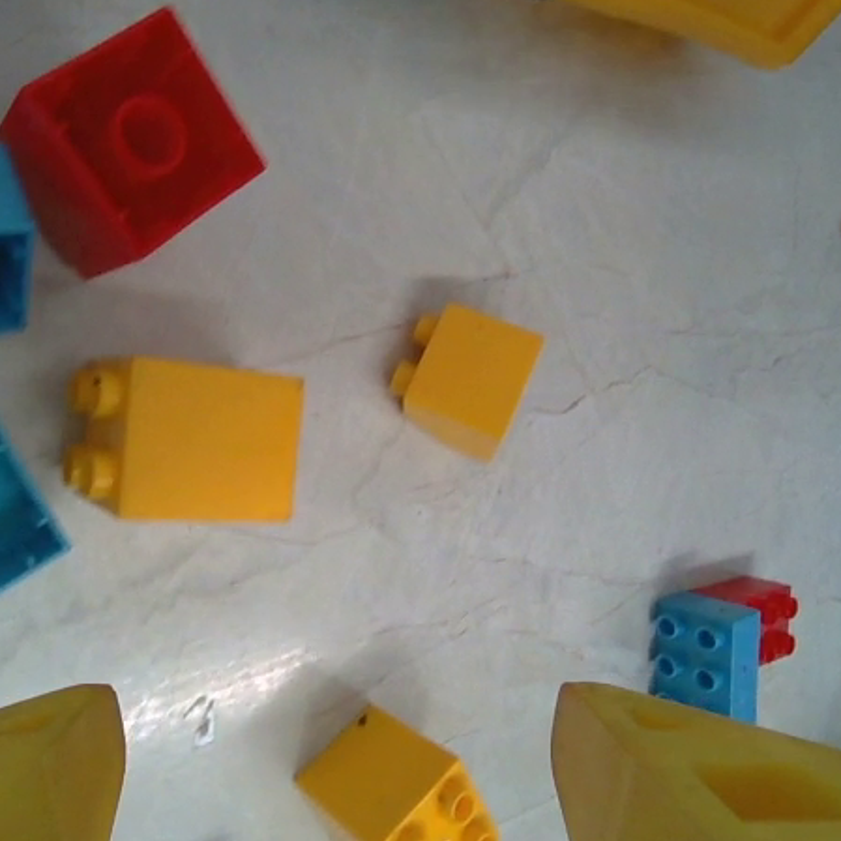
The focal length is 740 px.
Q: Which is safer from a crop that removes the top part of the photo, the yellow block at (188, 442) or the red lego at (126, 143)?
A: The yellow block
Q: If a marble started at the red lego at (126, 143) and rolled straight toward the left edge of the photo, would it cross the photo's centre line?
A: No
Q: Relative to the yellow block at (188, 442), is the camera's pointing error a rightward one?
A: Yes
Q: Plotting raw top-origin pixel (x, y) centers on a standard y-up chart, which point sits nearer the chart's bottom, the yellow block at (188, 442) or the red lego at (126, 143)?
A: The red lego
